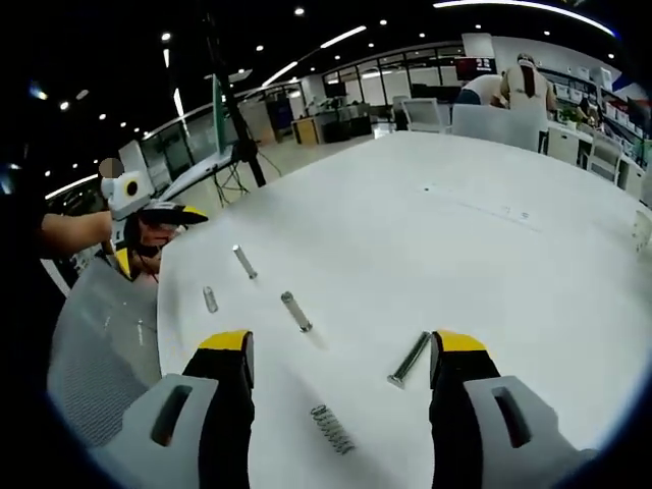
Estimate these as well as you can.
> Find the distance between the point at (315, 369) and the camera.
18.7 cm
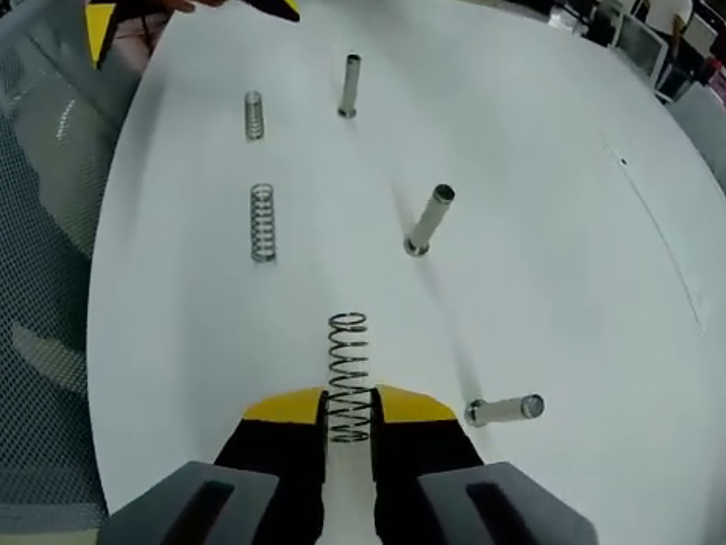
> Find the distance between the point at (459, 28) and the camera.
42.7 cm
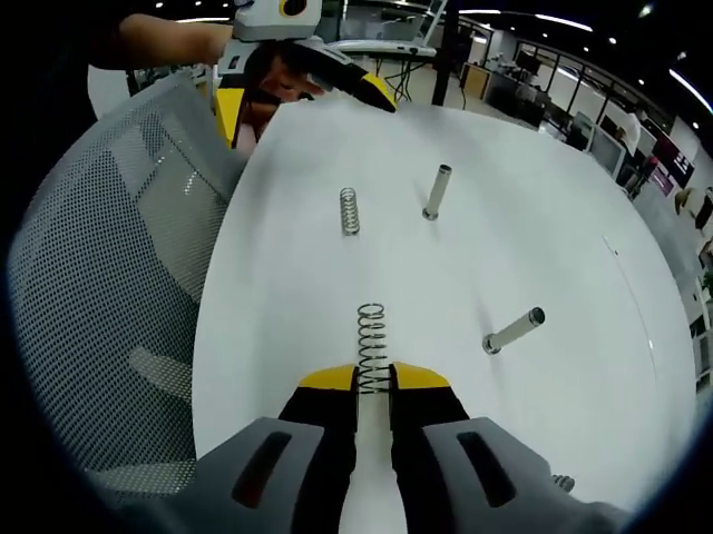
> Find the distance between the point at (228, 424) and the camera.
10.8 cm
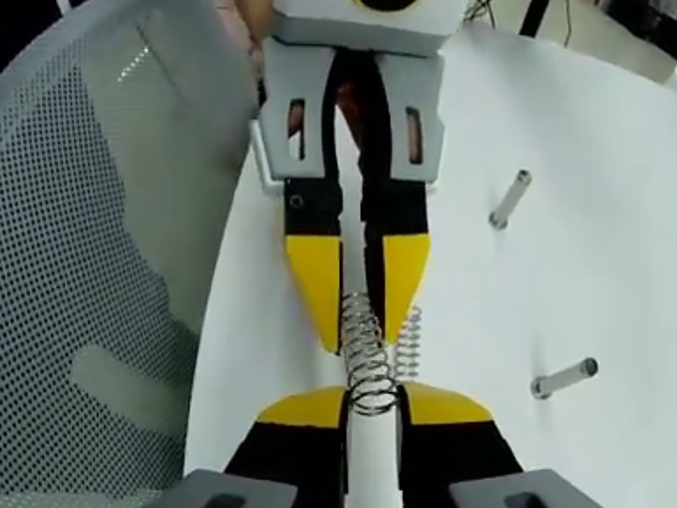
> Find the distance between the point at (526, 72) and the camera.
43.5 cm
